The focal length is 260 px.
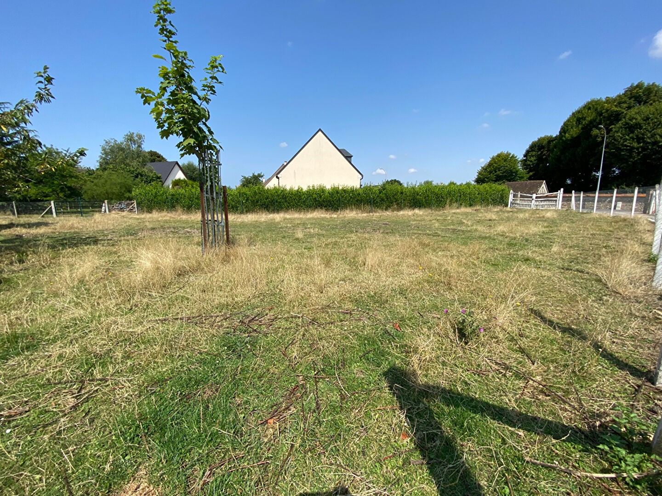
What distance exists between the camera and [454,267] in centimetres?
500

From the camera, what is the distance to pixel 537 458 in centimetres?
154

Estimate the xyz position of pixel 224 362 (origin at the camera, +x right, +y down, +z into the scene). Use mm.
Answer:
(-988, 1065, 2381)

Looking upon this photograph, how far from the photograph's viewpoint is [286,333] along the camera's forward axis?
2863mm

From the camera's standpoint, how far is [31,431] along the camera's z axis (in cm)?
169

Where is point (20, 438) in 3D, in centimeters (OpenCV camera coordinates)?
(-199, 122, 165)

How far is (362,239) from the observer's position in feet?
29.5

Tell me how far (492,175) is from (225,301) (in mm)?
65171

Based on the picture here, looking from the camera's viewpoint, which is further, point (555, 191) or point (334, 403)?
point (555, 191)

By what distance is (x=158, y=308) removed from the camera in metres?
3.45

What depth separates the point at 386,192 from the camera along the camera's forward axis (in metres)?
25.5

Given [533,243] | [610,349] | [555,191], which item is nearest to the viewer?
[610,349]

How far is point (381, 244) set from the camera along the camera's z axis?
7.64 metres

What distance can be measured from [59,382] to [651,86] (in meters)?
56.4

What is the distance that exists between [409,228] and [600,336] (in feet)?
32.8

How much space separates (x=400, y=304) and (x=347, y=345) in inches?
49.5

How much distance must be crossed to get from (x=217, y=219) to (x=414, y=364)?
17.8ft

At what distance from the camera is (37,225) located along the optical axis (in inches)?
582

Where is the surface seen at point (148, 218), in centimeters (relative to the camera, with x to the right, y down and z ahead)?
(-1503, -244, 2109)

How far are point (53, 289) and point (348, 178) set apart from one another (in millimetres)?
29355

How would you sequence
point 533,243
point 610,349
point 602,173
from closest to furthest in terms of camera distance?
point 610,349 < point 533,243 < point 602,173

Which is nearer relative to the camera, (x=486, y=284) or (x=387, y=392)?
(x=387, y=392)

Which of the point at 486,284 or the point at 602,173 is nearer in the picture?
the point at 486,284
